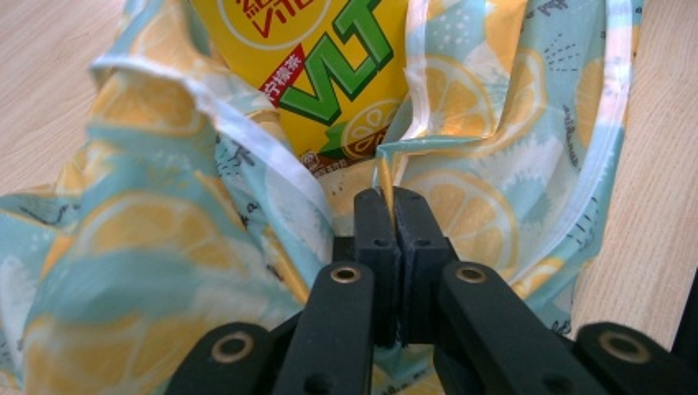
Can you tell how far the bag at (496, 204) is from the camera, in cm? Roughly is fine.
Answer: Approximately 11 centimetres
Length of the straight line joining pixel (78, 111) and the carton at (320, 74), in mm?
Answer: Approximately 208 millimetres
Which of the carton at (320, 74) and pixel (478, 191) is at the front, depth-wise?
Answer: Pixel (478, 191)
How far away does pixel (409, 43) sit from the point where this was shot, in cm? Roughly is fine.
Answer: Approximately 12 centimetres
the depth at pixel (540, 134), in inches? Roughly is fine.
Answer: Approximately 4 inches
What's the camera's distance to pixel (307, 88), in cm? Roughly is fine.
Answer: Approximately 14 centimetres
